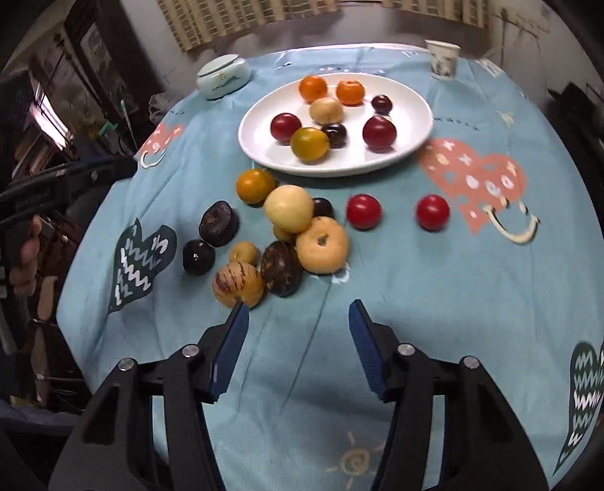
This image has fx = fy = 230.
Tell me how far into the scene the striped fruit near (237, 284) sits, measured from the camera. (in cm) around 17.1 cm
Tell me how far into the scene the white oval plate near (264, 151) sits, measured from the camera. (in cm) around 27.6 cm
Tell me how far into the scene the pale lidded ceramic jar near (224, 75) sits, measured from the camera. (in cm) around 39.4 cm
Tell me how far into the scene pixel (163, 72) sits, measured from the camera. (in cm) around 105.3 cm
Tell me how far into the scene pixel (431, 281) sits, measured from the camera. (in cm) around 16.9 cm
Tell me how far into the scene pixel (296, 383) sits, measured from the camera. (in cm) around 15.7 cm
How far away does pixel (267, 55) sit from the point where this was shot in cm? around 55.0 cm
